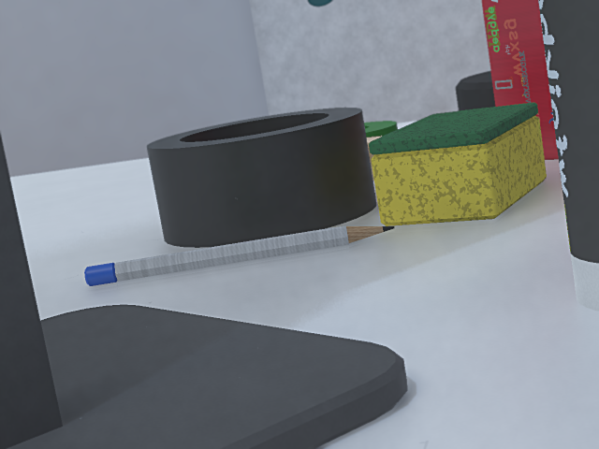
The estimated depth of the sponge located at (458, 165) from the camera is 507 millimeters.
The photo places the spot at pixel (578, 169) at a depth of 343 millimeters.
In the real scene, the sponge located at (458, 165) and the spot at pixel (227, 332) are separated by 185 millimeters, point to point.
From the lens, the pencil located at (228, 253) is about 502 millimeters away.
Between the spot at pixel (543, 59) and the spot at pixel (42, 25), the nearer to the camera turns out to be the spot at pixel (543, 59).
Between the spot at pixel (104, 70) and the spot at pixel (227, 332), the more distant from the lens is the spot at pixel (104, 70).
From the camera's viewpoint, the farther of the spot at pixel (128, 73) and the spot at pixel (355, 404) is the spot at pixel (128, 73).
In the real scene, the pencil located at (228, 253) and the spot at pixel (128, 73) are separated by 3552 millimeters, point to point.
